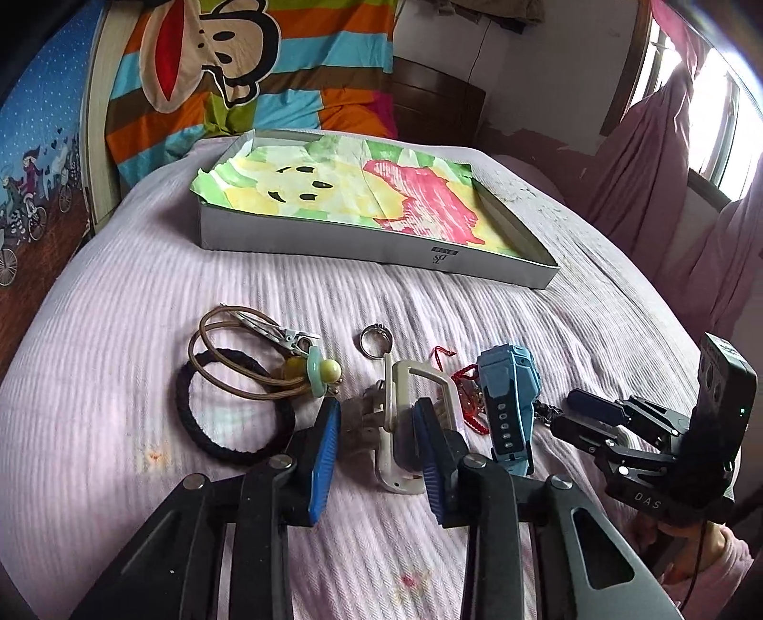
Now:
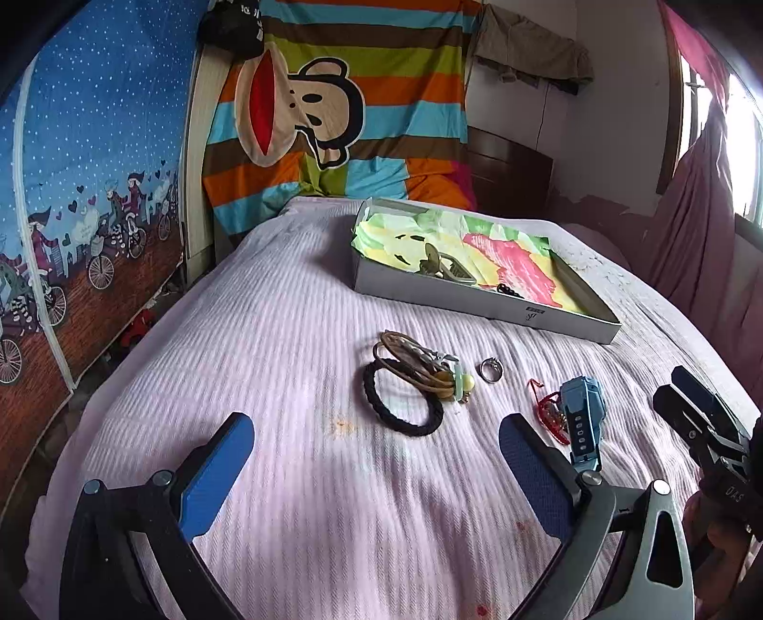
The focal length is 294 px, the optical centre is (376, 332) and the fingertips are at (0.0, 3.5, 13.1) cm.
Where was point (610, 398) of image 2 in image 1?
[545, 363]
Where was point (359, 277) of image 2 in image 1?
[204, 230]
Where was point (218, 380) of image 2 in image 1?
[33, 417]
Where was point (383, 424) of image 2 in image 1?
[204, 454]
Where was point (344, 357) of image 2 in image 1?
[159, 357]
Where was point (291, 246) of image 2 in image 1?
[144, 202]
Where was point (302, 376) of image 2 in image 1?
[108, 393]
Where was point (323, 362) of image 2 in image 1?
[132, 368]
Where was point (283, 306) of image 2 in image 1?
[99, 293]
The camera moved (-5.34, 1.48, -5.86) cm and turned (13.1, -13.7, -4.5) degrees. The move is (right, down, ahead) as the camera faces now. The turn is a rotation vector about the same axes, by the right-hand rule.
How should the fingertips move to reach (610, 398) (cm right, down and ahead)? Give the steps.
Same point in image 1: (545, 363)
Lens distortion: too large to triangulate
Depth ≈ 21.8 cm
Right of the camera ≈ 23.2 cm
Down from the camera ≈ 6.6 cm
From the fingertips = (right, down, depth) - fingertips = (23.2, 6.6, 21.8) - (0.0, 3.5, 13.1) = (23.2, 3.1, 8.7) cm
Between the fingers? no
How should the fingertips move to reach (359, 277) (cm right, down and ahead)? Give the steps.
Same point in image 1: (204, 230)
Lens distortion: too large to triangulate
Depth ≈ 25.5 cm
Right of the camera = (x - centre x) * depth / focal length = (359 - 376) * 25.5 / 294 = -1.5 cm
Down from the camera = (y - centre y) * depth / focal length = (277 - 332) * 25.5 / 294 = -4.8 cm
From the fingertips = (right, down, depth) - fingertips = (-1.5, -4.8, 25.5) - (0.0, 3.5, 13.1) = (-1.5, -8.3, 12.4) cm
Between the fingers? no
